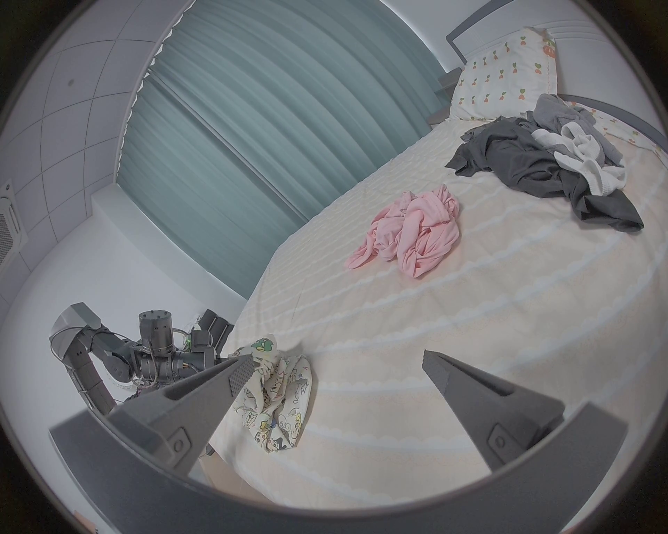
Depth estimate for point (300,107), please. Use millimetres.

Its depth is about 1056 millimetres.

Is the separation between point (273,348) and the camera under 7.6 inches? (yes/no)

No

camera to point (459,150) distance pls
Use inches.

17.4 inches.

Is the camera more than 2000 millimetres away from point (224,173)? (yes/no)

No

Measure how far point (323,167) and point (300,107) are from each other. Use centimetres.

That's roughly 50.8 centimetres.

